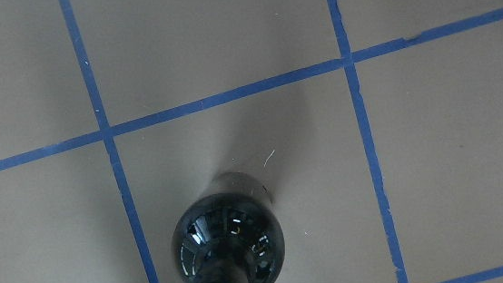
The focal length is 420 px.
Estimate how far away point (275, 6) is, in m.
0.387
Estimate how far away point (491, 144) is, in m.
0.394
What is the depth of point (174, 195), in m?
0.413
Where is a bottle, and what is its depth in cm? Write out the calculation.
Position in the image: (227, 242)
Edge pixels: (179, 268), (283, 255)
Apparent size = sqrt((283 - 179)**2 + (268 - 255)**2) = 105 px
Physical size ~ 6.5 cm
Depth = focal length * physical size / apparent size = 420 * 6.5 / 105 = 26.0 cm
